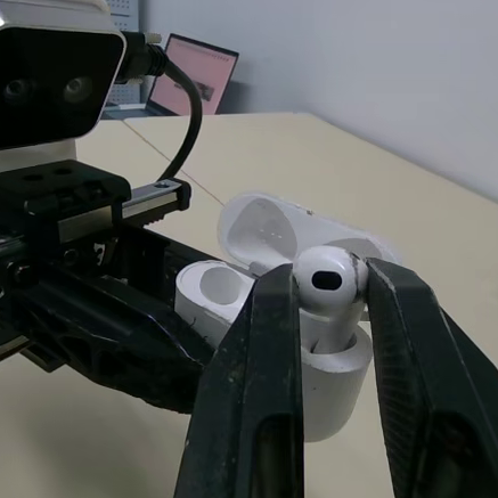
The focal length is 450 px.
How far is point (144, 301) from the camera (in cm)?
11.3
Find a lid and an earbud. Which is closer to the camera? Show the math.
Lid: pixel (263, 229), depth ≈ 15.6 cm
Earbud: pixel (332, 276), depth ≈ 9.5 cm
Compare the depths: 9.5 < 15.6
Closer: earbud
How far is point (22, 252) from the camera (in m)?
0.117
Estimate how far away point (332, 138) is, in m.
0.826
